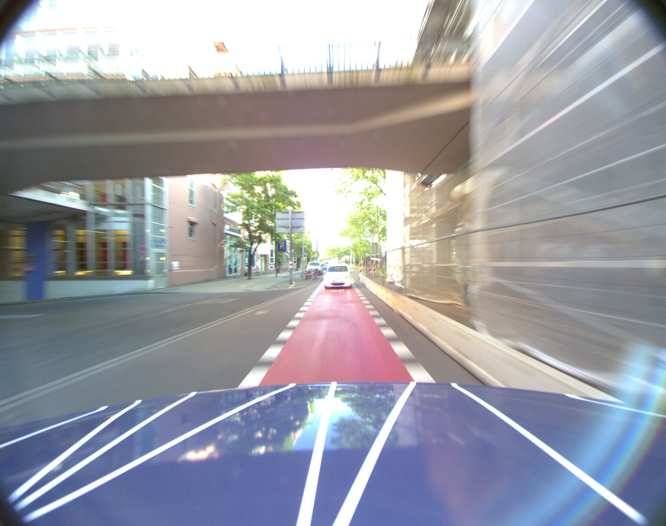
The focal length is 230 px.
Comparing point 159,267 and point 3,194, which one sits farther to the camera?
point 159,267

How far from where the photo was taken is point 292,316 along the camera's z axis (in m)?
7.55

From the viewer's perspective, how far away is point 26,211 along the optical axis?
38.6 ft

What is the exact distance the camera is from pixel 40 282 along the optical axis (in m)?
13.7

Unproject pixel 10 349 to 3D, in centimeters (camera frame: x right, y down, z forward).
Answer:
(-681, 175, 491)

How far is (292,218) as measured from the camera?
17.4m

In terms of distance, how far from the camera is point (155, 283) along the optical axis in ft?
46.4

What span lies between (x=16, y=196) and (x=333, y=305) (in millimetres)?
13608

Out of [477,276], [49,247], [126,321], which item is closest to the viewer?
[477,276]

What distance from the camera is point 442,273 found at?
37.3 ft

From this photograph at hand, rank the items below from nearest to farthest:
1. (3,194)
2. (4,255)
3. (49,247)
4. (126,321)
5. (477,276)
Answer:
(477,276), (126,321), (3,194), (49,247), (4,255)

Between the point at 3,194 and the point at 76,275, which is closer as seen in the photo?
the point at 3,194

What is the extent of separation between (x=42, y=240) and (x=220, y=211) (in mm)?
10961

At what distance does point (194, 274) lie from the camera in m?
17.7

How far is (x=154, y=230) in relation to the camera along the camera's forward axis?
16909mm

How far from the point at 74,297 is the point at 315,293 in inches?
558

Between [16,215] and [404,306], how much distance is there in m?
19.3

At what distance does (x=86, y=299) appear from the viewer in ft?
43.5

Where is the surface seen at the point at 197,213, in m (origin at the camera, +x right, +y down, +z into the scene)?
(-10.76, -4.10, 18.40)

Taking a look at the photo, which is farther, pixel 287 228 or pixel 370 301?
pixel 287 228

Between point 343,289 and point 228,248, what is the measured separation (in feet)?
48.4

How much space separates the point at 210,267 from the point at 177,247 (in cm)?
435

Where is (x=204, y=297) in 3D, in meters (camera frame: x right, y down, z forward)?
(-6.69, 1.66, 12.07)
